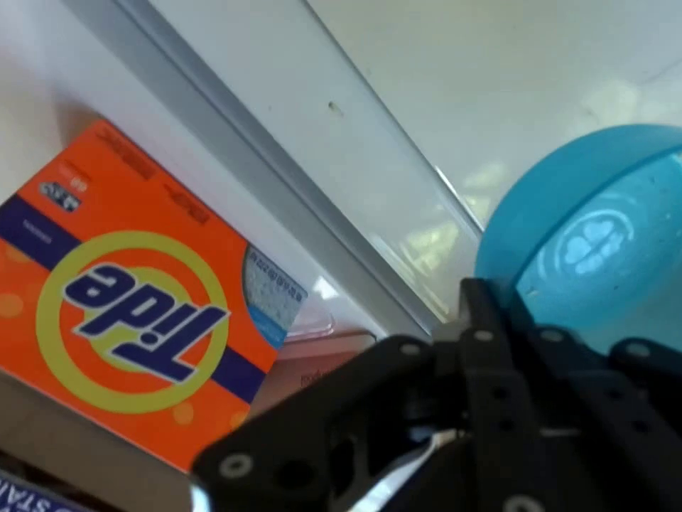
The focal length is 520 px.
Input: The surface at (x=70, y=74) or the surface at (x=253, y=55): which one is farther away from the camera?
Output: Looks like the surface at (x=70, y=74).
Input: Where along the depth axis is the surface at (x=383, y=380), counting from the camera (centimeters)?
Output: Close to 10.7 centimetres.
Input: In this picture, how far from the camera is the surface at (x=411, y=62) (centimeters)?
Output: Depth: 27.3 centimetres.
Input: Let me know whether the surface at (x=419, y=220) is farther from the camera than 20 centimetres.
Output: Yes
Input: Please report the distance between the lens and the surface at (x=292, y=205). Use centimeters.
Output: The depth is 43.6 centimetres.
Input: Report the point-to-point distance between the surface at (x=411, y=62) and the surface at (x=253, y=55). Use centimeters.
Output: About 9.8 centimetres, straight-line.
